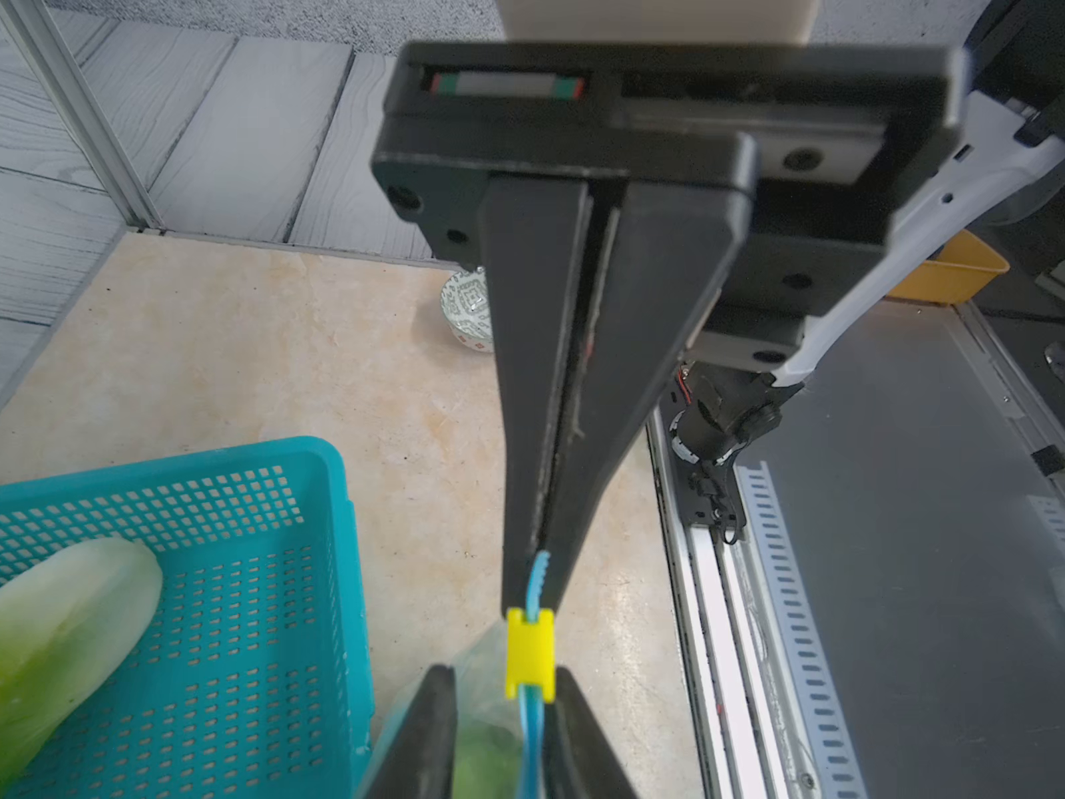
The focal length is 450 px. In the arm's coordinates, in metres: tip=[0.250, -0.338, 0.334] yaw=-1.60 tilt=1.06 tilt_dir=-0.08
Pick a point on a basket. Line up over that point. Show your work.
Basket: pixel (247, 554)
Spot straight below the gripper: (487, 675)
Offset right in the picture ≈ -0.190 m
Offset up in the picture ≈ 0.118 m
Picture right, in the arm's axes = (cos(yaw), sin(yaw)) = (cos(-1.60), sin(-1.60)) = (-0.029, -1.000)
Picture up, in the arm's axes = (-sin(yaw), cos(yaw)) = (1.000, -0.029)
Move = offset right * picture right + offset up * picture up = -0.190 * (-0.029, -1.000) + 0.118 * (1.000, -0.029) = (0.124, 0.187) m
Target = tip + move = (0.250, -0.338) + (0.124, 0.187) = (0.374, -0.151) m
Length of the move = sqrt(0.124^2 + 0.187^2) = 0.224 m
Lined up before the move (within 0.02 m)? 0.224 >= 0.02, so no
